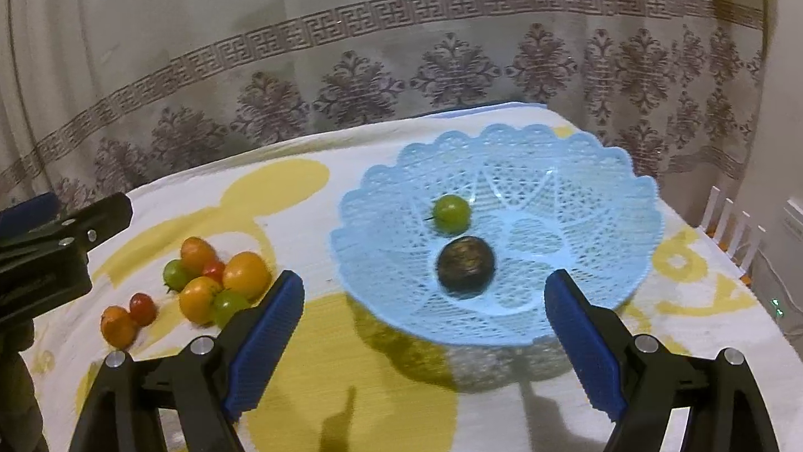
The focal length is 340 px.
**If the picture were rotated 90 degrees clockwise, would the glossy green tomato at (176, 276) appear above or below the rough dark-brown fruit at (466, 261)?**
above

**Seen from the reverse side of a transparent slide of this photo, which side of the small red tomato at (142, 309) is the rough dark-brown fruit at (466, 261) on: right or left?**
left

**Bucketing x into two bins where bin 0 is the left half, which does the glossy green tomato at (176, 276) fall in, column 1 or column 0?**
column 0

